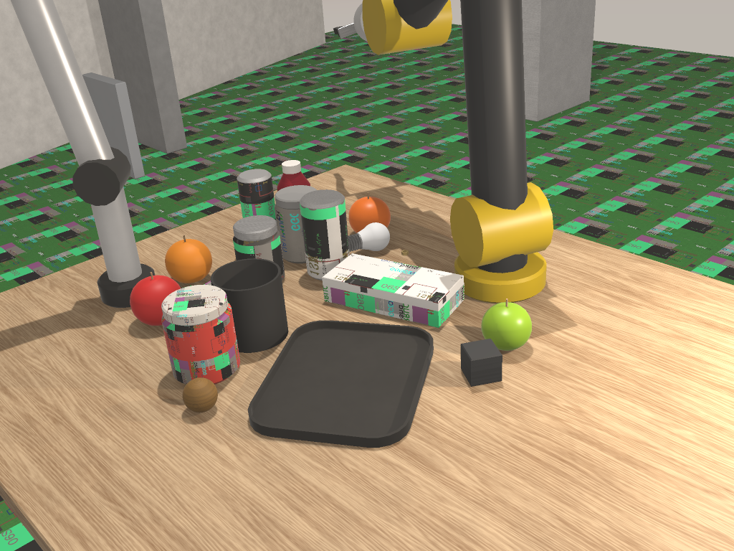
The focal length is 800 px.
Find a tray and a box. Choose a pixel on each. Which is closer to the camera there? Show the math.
Tray: pixel (344, 384), depth ≈ 94.5 cm
Box: pixel (394, 289), depth ≈ 106.8 cm
Compare the depths: 94.5 < 106.8
Closer: tray
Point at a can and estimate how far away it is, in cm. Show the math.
Position in the image: (324, 231)
Edge pixels: (303, 237), (347, 232)
Size in pixels = √((347 - 303)² + (237 - 232)²) = 44 px
Actual size ≈ 6.5 cm
Distance from the camera = focal length × actual size / size in pixels = 800 × 6.5 / 44 = 118.2 cm
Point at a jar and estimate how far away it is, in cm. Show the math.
Position in the image: (200, 333)
Edge pixels: (191, 285), (207, 378)
Size in pixels = √((207 - 191)² + (378 - 285)²) = 94 px
Actual size ≈ 11.4 cm
Distance from the camera = focal length × actual size / size in pixels = 800 × 11.4 / 94 = 97.0 cm
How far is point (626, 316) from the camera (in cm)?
104.5
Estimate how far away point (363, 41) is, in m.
6.219
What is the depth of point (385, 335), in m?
1.036
